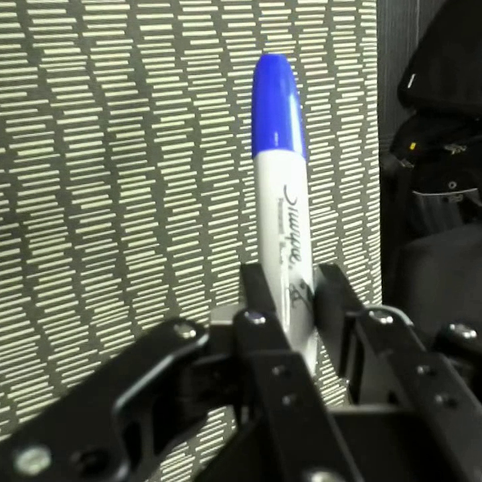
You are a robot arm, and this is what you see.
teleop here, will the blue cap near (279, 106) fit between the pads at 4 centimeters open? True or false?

true

